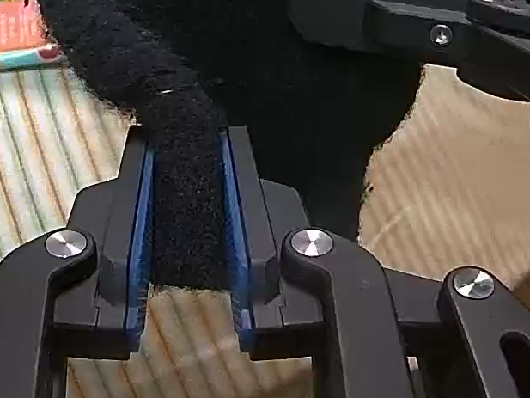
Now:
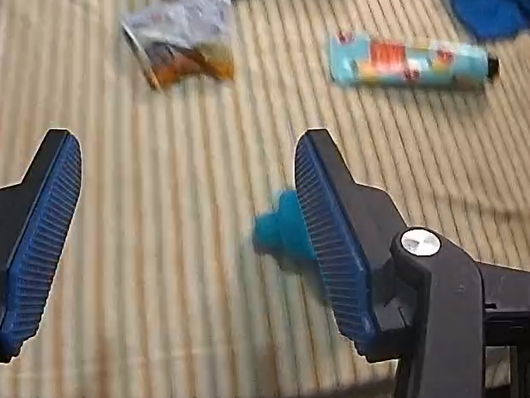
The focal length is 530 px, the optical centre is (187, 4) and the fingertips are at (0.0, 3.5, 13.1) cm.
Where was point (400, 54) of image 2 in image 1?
[36, 15]
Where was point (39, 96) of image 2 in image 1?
out of view
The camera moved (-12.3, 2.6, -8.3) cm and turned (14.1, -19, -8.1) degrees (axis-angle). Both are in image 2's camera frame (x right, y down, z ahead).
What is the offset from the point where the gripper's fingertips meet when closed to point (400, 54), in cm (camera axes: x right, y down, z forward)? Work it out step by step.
In image 1: (36, 15)
Lens distortion: too large to triangulate
Estimated depth ≈ 29.9 cm
Right of the camera ≈ 12.8 cm
Down from the camera ≈ 3.0 cm
From the fingertips = (right, down, depth) − fingertips = (12.8, 3.0, 29.9) − (0.0, 3.5, 13.1) = (12.8, -0.5, 16.8) cm
Would the fingertips close on that exact spot? no
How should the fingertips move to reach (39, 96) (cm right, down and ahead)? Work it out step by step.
In image 1: out of view, so can't triangulate
Estimated depth ≈ 26.3 cm
Right of the camera ≈ -7.6 cm
Down from the camera ≈ 4.8 cm
From the fingertips = (right, down, depth) − fingertips = (-7.6, 4.8, 26.3) − (0.0, 3.5, 13.1) = (-7.6, 1.3, 13.2) cm
Would the fingertips close on that exact spot? no
